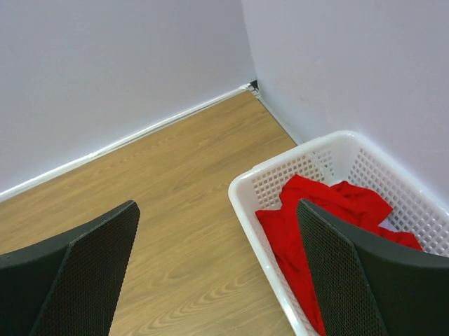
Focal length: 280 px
[request] From this vantage point, how far off is the basket seen at (242,199)? A rough figure will do.
[reply] 49 centimetres
[request] Operator check: the basket seen at (242,199) left or right of TCP?
[reply] Right
